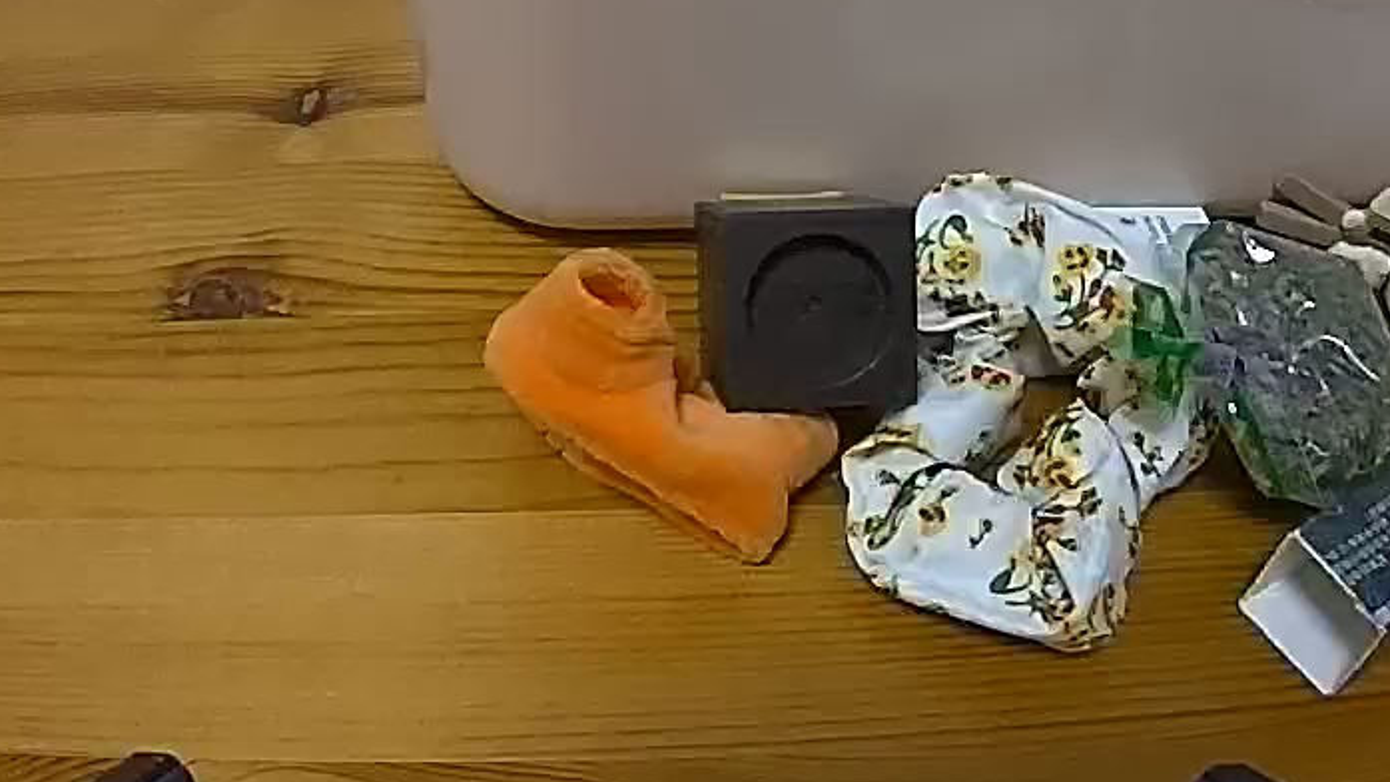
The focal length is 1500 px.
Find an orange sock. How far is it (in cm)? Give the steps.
Position in the image: (657, 403)
Edge pixels: (522, 296), (790, 516)
Size in the image = sqrt((790 - 522)**2 + (516 - 296)**2) = 347 px
Actual size ~ 5.5 cm
Depth = focal length * actual size / size in the image = 1500 * 5.5 / 347 = 23.8 cm
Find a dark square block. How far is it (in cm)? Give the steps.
Position in the image: (814, 304)
Edge pixels: (696, 319), (913, 315)
Size in the image = sqrt((913 - 696)**2 + (319 - 315)**2) = 217 px
Actual size ~ 3.5 cm
Depth = focal length * actual size / size in the image = 1500 * 3.5 / 217 = 24.2 cm
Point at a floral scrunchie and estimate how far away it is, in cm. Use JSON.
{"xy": [1012, 411], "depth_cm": 24.5}
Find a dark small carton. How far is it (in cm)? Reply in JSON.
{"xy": [1389, 551], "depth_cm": 22.1}
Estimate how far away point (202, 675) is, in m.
0.23
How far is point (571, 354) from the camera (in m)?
0.22
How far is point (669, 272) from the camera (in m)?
0.29
